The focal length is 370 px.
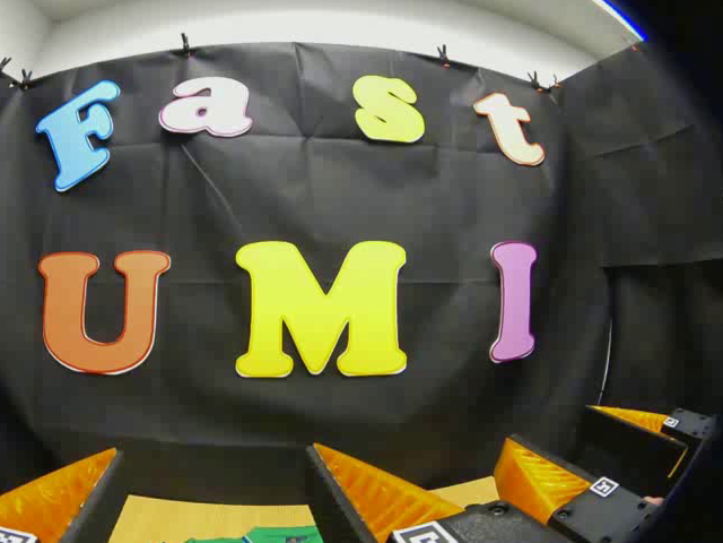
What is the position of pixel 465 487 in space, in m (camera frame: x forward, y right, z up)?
(0.687, 0.302, -0.531)

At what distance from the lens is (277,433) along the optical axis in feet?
2.027

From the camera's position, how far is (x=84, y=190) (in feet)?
1.915

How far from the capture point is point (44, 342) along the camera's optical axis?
1.606 ft

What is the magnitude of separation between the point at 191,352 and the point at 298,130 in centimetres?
59.4

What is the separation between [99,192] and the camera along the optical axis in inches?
23.42

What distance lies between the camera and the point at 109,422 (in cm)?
51.1

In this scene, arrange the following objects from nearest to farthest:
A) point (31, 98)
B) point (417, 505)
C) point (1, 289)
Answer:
point (417, 505)
point (1, 289)
point (31, 98)

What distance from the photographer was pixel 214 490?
0.563 m

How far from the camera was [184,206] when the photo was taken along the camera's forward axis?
2.122 feet

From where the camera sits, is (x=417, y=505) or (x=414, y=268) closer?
(x=417, y=505)

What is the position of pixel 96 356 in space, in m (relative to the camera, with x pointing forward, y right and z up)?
(0.528, -0.489, -0.184)

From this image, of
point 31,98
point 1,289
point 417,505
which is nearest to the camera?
point 417,505

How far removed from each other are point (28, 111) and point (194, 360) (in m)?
0.894

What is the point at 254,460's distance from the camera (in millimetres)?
597

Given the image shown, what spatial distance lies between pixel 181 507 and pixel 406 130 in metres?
1.092

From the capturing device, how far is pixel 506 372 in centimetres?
76.5

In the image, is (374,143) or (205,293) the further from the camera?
(374,143)

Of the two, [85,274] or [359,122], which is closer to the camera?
[85,274]

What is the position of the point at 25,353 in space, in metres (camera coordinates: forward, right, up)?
(0.465, -0.648, -0.182)

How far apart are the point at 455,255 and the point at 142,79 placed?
90.3cm

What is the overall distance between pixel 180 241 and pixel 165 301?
0.138m

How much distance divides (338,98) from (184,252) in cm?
57.5
